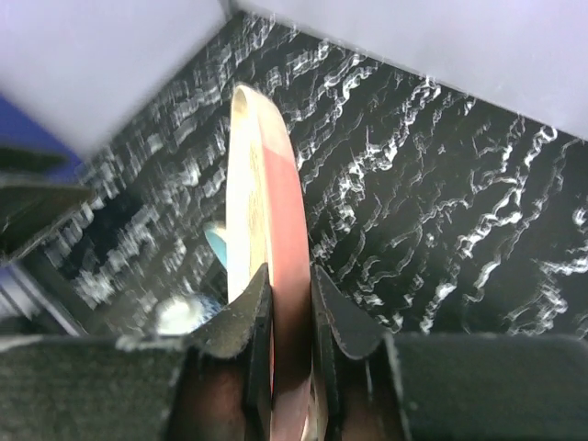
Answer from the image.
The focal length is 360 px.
The camera sees the spot at pixel (x=377, y=303) at a depth of 21.0 inches.
Of the spot at pixel (x=517, y=18) and the spot at pixel (x=127, y=277), the shallower in depth is the spot at pixel (x=517, y=18).
The spot at pixel (x=205, y=211) sits 25.6 inches from the camera.
